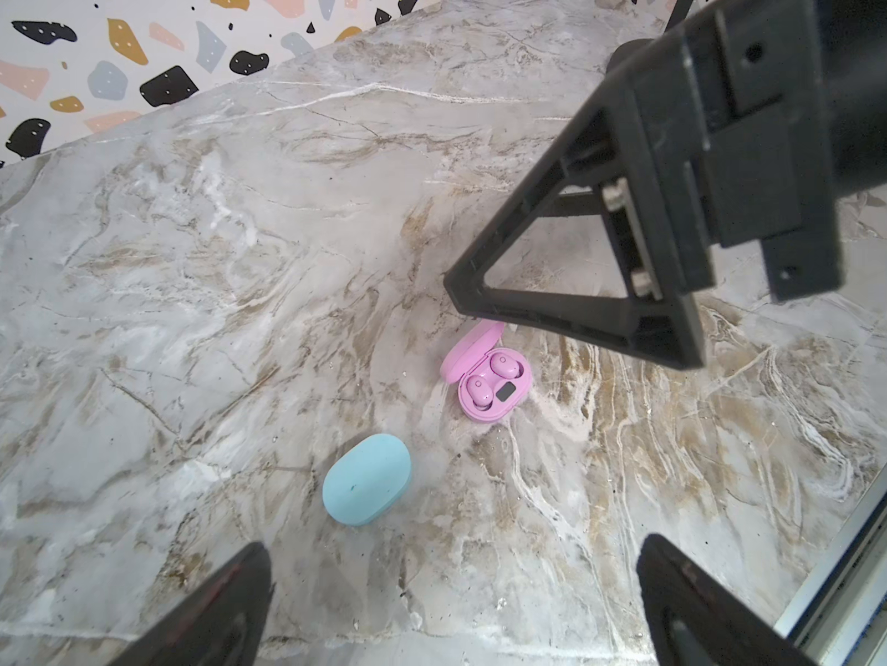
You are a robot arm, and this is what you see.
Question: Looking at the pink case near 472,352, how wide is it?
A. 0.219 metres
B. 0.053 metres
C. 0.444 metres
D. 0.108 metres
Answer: B

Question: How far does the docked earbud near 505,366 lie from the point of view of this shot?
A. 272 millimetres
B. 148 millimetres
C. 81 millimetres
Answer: A

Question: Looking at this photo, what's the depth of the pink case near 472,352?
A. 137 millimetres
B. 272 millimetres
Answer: B

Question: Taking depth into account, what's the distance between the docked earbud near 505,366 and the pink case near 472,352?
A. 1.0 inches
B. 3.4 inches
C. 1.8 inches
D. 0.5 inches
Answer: A

